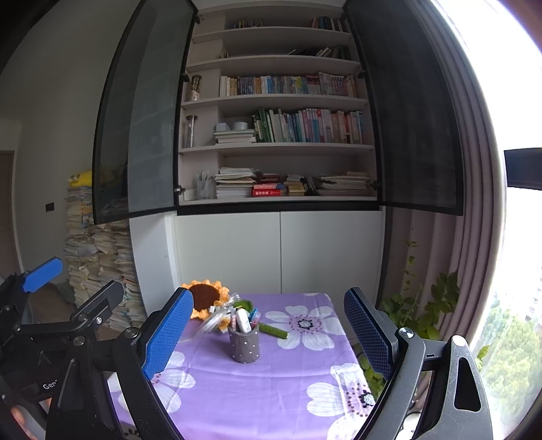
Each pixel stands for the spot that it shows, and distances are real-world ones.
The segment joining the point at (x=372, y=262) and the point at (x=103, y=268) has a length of 1.66 m.
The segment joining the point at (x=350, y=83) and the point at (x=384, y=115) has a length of 0.37 m.
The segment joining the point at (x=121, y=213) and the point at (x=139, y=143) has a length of 0.29 m.
